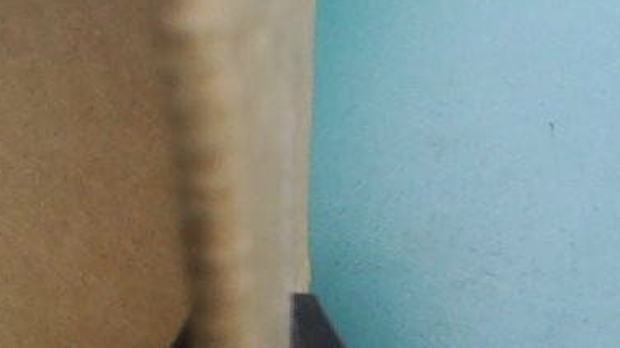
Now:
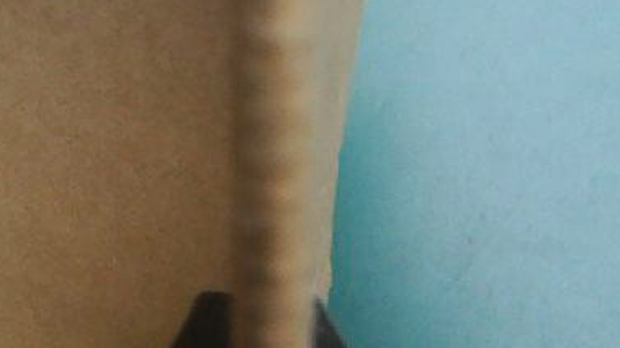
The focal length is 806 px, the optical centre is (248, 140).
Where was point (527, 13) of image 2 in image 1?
[381, 103]
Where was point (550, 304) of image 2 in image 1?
[384, 318]
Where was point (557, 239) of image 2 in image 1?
[392, 269]
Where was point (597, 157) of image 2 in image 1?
[425, 209]
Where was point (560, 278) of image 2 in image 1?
[392, 298]
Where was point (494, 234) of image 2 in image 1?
[347, 264]
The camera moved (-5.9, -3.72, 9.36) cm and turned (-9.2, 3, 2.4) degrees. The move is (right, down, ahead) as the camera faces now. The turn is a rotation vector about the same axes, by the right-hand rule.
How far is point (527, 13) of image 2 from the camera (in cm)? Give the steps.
Match in image 1: (381, 103)
Lens distortion: small
With the camera's turn undone = (381, 103) rotated by (9.2, -3, -2.4) degrees = (336, -33)
Parallax in x = 336 - 527 = -191 px
Pixels from centre = 336 - 248 = 88 px
Depth = (focal length · move right - pixels from centre · move ahead) / parallax = (806 · (-5.9) - 88 · 9.36) / (-191) = (-4755.4 - 823.68) / (-191) = -5579.08 / (-191) = 29.2 cm
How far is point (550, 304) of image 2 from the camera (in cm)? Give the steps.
Match in image 1: (384, 318)
Lens distortion: small
With the camera's turn undone = (384, 318) rotated by (9.2, -3, -2.4) degrees = (343, 180)
Parallax in x = 343 - 550 = -207 px
Pixels from centre = 343 - 248 = 95 px
Depth = (focal length · move right - pixels from centre · move ahead) / parallax = (806 · (-5.9) - 95 · 9.36) / (-207) = (-4755.4 - 889.2) / (-207) = -5644.6 / (-207) = 27.3 cm
